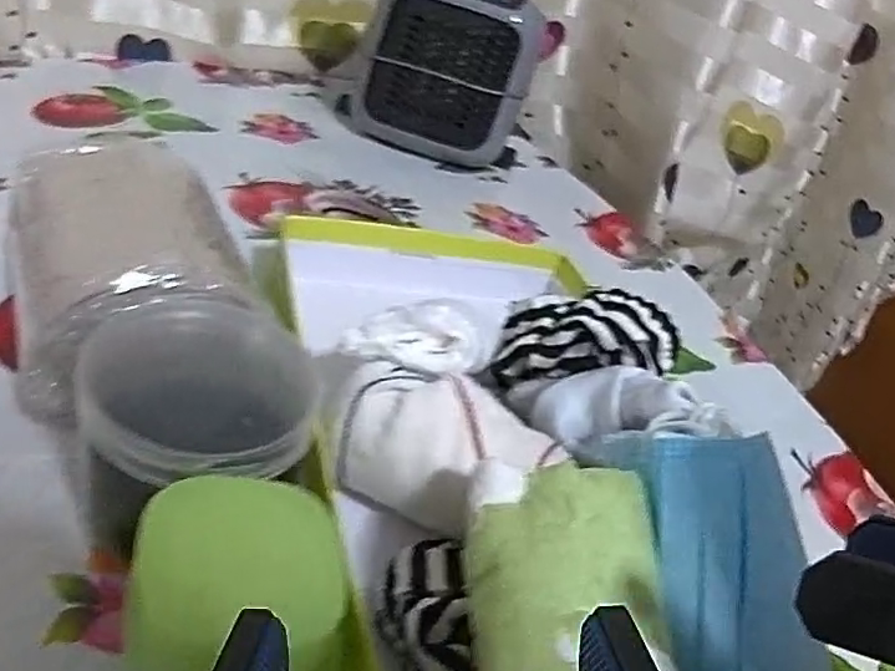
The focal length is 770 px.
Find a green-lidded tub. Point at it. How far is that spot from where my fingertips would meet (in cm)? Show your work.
Where the fingertips would meet: at (427, 629), depth ≈ 13.1 cm
Green-lidded tub: at (233, 581), depth ≈ 15.9 cm
Forward = object depth - fingertip depth = 15.9 - 13.1 = 2.8 cm
Right of the fingertips ≈ -4.2 cm
Down from the fingertips ≈ -0.2 cm
Total distance = √(forward² + right² + down²) = √(2.8² + (-4.2)² + (-0.2)²) = 5.1 cm
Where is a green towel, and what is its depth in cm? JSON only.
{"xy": [557, 581], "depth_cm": 18.3}
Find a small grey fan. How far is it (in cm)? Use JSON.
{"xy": [451, 65], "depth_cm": 48.3}
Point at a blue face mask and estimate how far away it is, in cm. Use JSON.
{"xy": [718, 557], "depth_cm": 20.2}
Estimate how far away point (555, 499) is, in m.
0.202
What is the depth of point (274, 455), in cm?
19.5
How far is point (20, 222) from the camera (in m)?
0.264
